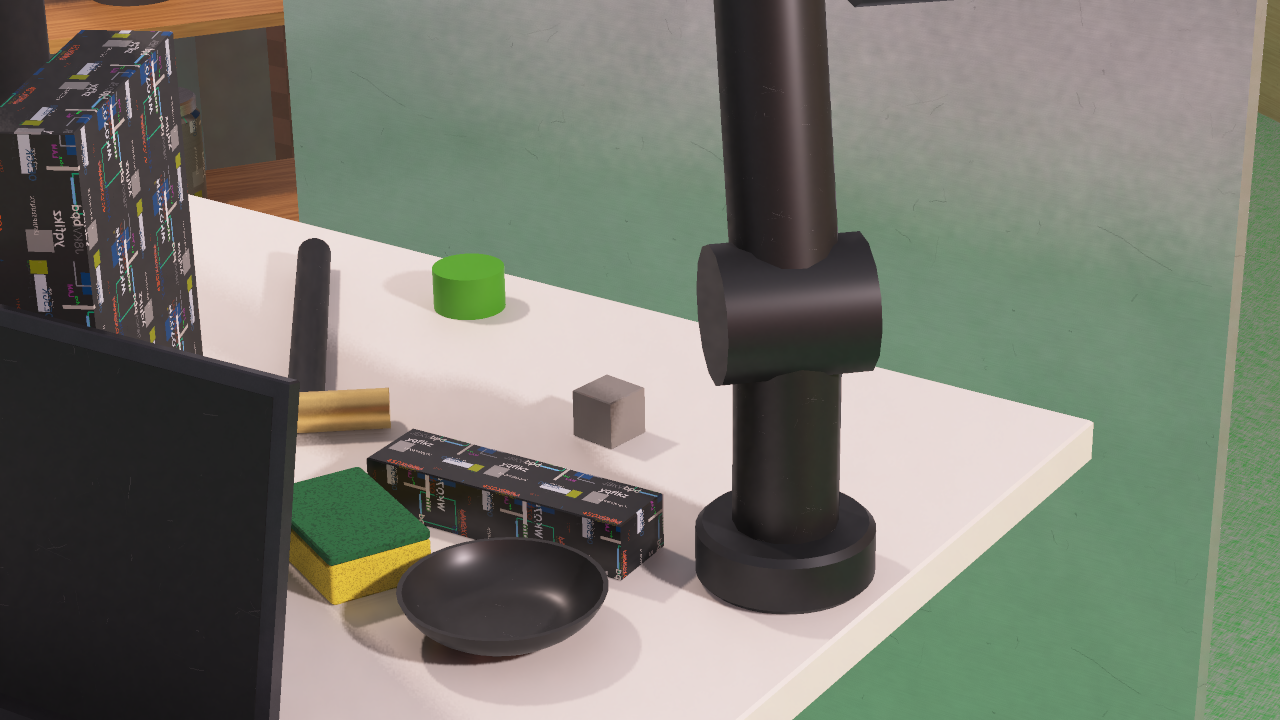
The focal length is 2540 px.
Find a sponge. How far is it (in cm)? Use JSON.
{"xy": [352, 535], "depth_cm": 144.9}
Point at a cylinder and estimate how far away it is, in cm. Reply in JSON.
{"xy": [468, 286], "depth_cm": 180.3}
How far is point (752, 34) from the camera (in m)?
1.349
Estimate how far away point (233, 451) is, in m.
1.212
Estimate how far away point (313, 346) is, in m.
1.713
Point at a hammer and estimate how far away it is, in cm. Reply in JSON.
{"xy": [313, 355], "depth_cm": 170.0}
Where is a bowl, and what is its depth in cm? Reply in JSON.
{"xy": [502, 595], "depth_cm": 143.9}
